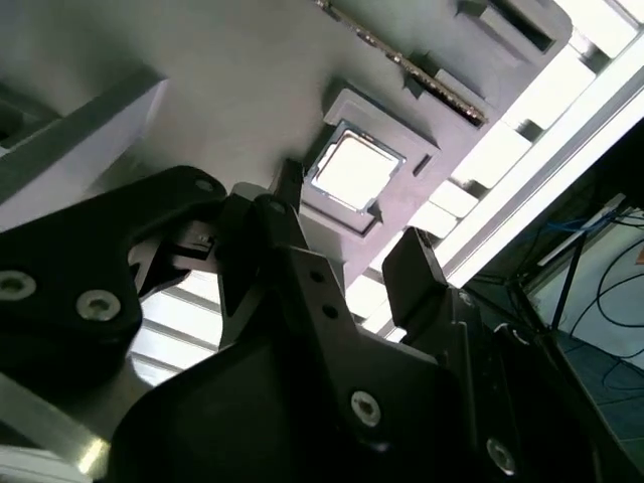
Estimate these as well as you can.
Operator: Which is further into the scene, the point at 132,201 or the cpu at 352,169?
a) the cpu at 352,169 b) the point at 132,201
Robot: a)
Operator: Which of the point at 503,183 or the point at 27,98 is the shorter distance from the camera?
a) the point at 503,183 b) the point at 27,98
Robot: b)
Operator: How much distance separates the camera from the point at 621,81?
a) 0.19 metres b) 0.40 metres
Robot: a)
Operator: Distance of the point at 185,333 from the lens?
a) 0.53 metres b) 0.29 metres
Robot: b)
